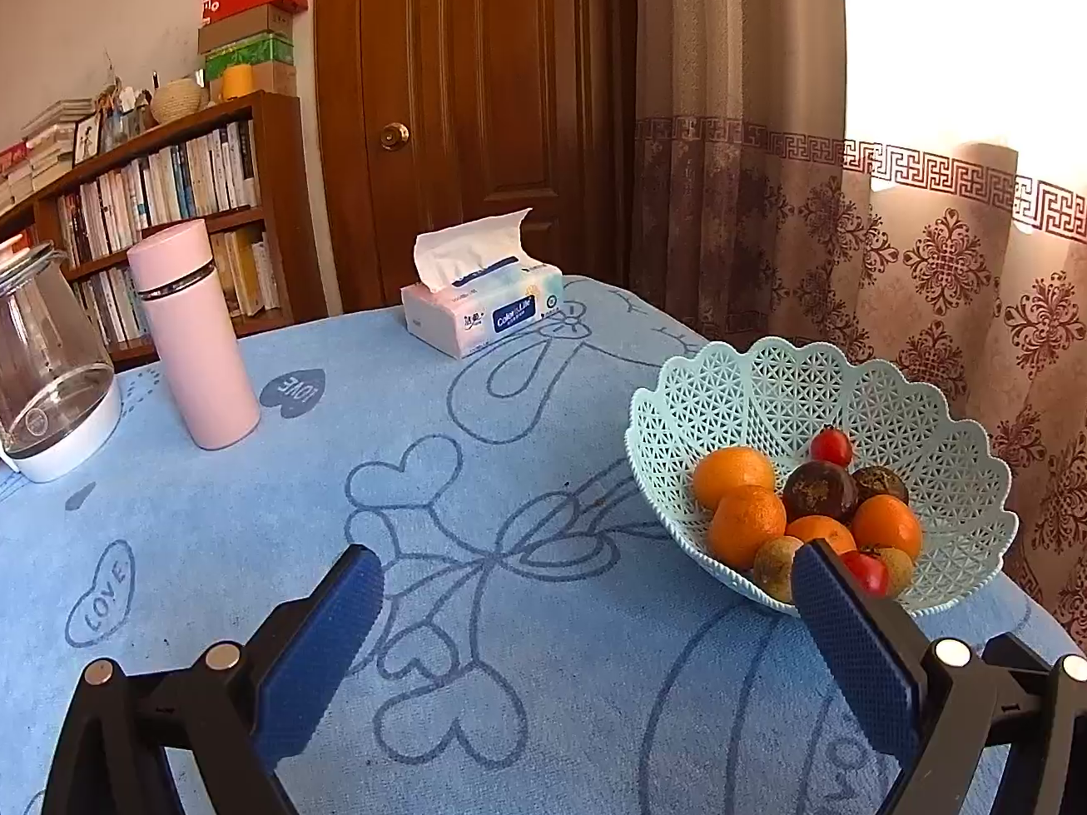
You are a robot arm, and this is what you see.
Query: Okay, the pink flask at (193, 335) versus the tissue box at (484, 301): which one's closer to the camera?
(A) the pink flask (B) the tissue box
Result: (A)
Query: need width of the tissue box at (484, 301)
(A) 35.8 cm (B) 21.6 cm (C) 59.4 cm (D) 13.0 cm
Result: (D)
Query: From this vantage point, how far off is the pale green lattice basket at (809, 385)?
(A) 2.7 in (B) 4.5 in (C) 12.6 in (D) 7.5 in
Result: (C)
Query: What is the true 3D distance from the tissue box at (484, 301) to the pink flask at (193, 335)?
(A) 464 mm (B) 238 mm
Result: (B)
